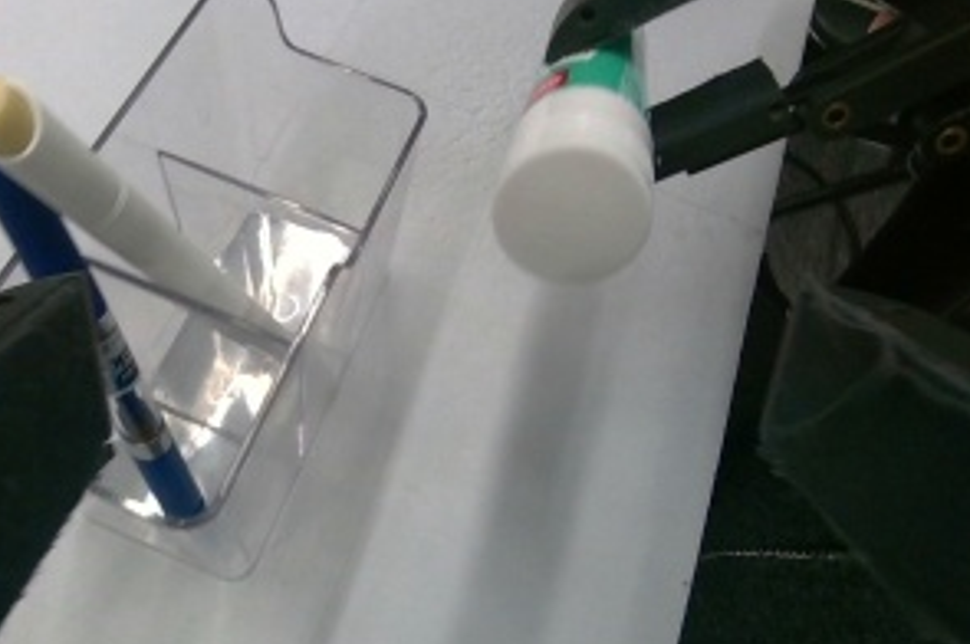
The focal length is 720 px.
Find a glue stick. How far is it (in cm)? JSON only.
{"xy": [573, 198], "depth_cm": 12.1}
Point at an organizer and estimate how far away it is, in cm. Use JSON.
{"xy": [258, 136], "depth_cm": 22.5}
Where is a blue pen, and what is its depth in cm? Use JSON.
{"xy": [37, 231], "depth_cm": 13.5}
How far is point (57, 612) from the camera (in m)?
0.215
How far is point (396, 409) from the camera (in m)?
0.250
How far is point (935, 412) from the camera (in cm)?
6.7
